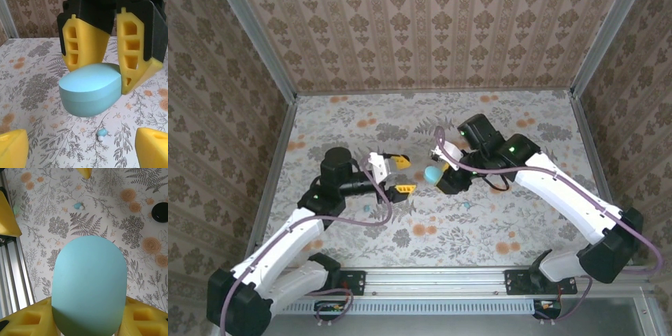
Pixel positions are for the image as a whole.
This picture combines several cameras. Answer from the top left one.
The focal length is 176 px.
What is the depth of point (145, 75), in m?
0.128
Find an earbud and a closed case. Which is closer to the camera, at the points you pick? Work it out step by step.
Earbud: pixel (102, 133), depth ≈ 36.3 cm
Closed case: pixel (90, 90), depth ≈ 11.5 cm
Comparison: 11.5 < 36.3
Answer: closed case
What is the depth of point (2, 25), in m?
0.843
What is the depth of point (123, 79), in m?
0.133
